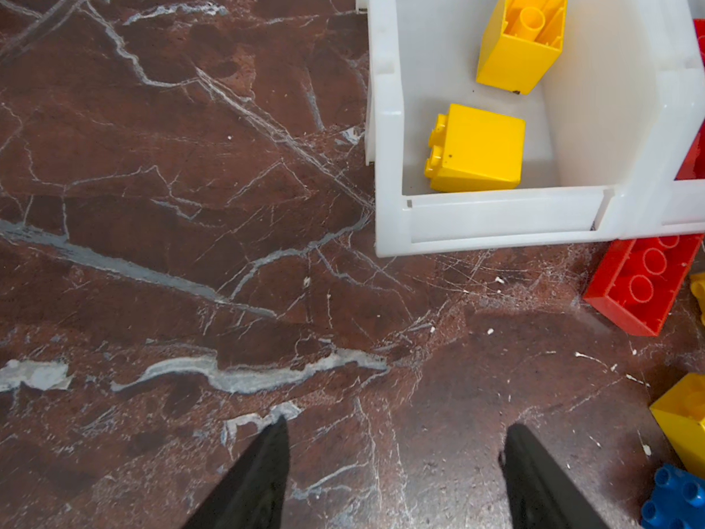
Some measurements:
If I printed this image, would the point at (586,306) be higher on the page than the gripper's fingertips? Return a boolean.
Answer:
True.
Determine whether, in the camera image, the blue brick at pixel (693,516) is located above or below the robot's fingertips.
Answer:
In the camera image, the blue brick at pixel (693,516) is below the robot's fingertips.
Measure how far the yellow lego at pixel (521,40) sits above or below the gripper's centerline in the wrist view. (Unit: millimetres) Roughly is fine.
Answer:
79 mm up.
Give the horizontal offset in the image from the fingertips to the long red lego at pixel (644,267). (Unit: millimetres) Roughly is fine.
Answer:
Approximately 126 mm to the right.
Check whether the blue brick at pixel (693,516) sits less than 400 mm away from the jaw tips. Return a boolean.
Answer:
True
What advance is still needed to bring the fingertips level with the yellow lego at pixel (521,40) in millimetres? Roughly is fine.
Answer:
Approximately 143 mm.
